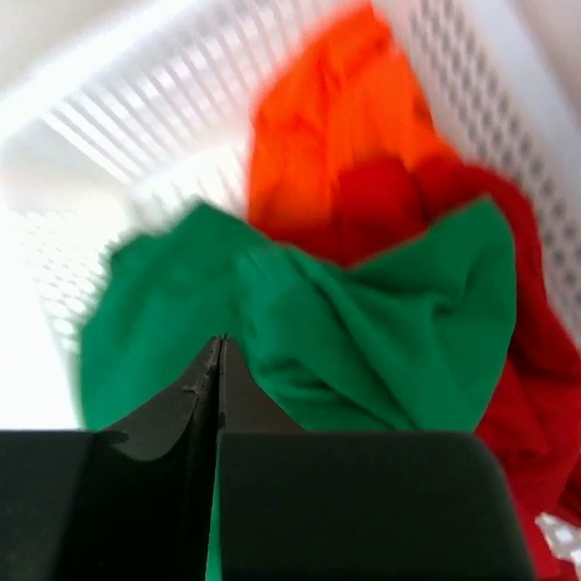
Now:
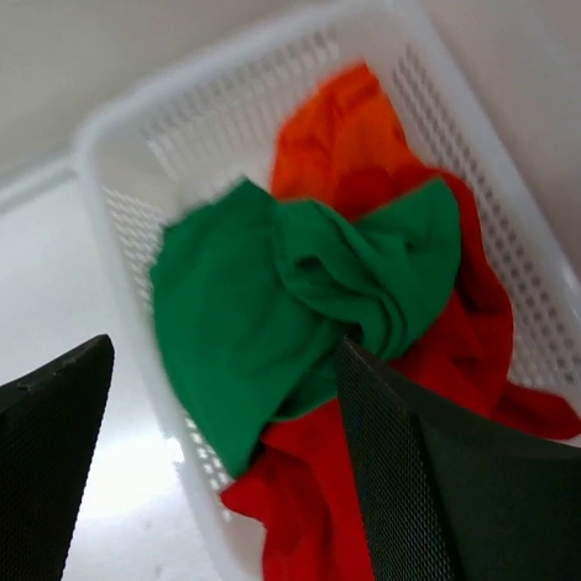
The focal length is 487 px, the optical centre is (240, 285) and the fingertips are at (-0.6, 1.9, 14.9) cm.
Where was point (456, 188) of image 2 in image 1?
[510, 208]
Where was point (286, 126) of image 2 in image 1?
[263, 100]
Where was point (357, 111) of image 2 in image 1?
[361, 78]
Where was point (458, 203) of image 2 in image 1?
[512, 232]
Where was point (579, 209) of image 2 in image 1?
out of view
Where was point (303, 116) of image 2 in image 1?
[285, 87]
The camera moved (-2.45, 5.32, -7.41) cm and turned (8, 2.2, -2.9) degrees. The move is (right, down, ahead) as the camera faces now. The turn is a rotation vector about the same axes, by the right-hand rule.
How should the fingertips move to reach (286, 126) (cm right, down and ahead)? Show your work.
In image 1: (263, 100)
Lens distortion: small
Corrected for the turn = (263, 100) rotated by (-8, -2.2, 2.9) degrees = (251, 175)
Parallax in y = 175 − 126 = 49 px
Pixels from centre = 175 − 285 = -110 px
Depth = (focal length × move down − pixels from centre × move ahead) ÷ parallax = (487 × 5.32 − (-110) × (-7.41)) ÷ 49 = (2590.84 − 815.1) ÷ 49 = 1775.74 ÷ 49 = 36.2 cm
Right of the camera = (x − centre x) × depth ÷ focal length = (286 − 240) × 36.2 ÷ 487 = 3.4 cm
Down from the camera = (y − centre y) × depth ÷ focal length = (126 − 285) × 36.2 ÷ 487 = -11.8 cm
Offset = (right, down, depth) − fingertips = (3.4, -11.8, 36.2) − (-0.6, 1.9, 14.9) = (4.0, -13.7, 21.3) cm
Is that point where the fingertips would close? no
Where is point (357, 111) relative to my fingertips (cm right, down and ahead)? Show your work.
In image 1: (361, 78)
Lens distortion: small
Corrected for the turn = (361, 78) rotated by (-8, -2.2, 2.9) degrees = (344, 161)
Parallax in y = 161 − 111 = 50 px
Pixels from centre = 161 − 285 = -124 px
Depth = (focal length × move down − pixels from centre × move ahead) ÷ parallax = (487 × 5.32 − (-124) × (-7.41)) ÷ 50 = (2590.84 − 918.84) ÷ 50 = 1672 ÷ 50 = 33.4 cm
Right of the camera = (x − centre x) × depth ÷ focal length = (357 − 240) × 33.4 ÷ 487 = 8.0 cm
Down from the camera = (y − centre y) × depth ÷ focal length = (111 − 285) × 33.4 ÷ 487 = -11.9 cm
Offset = (right, down, depth) − fingertips = (8.0, -11.9, 33.4) − (-0.6, 1.9, 14.9) = (8.6, -13.8, 18.5) cm
Is that point where the fingertips would close? no
